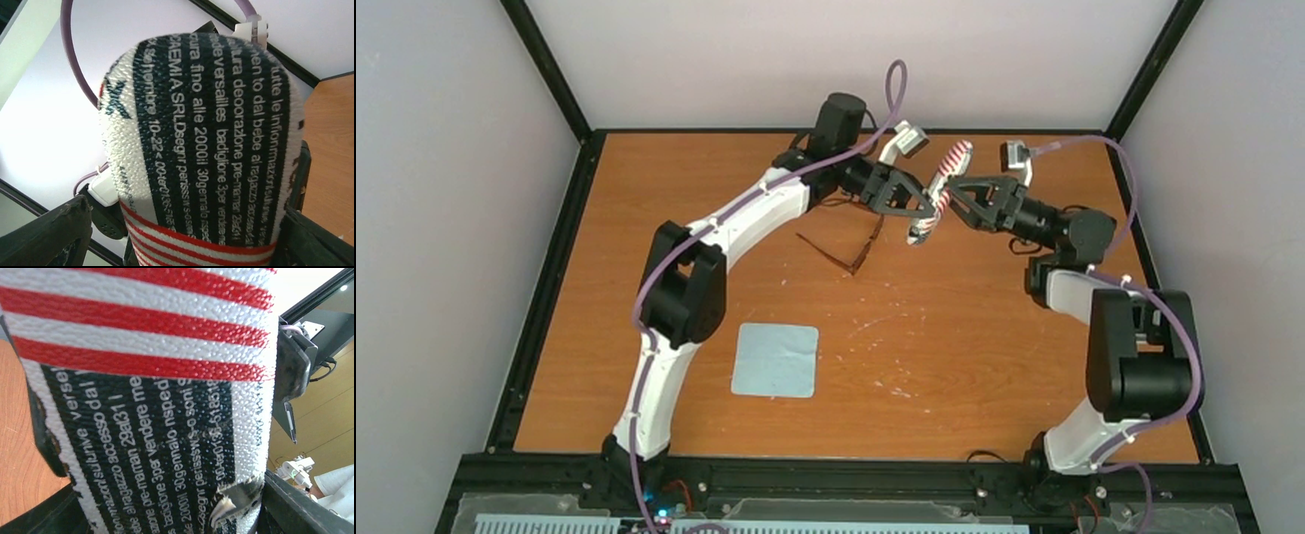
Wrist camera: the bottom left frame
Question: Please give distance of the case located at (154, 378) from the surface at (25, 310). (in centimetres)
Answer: Looks like 3.1 cm.

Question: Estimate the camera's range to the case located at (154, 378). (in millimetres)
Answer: Looks like 54 mm.

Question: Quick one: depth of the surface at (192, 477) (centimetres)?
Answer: 6.3 cm or so.

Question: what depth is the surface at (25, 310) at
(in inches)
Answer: About 1.8 in from the camera.

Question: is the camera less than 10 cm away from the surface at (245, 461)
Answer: yes

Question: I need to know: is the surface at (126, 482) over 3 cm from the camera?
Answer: yes

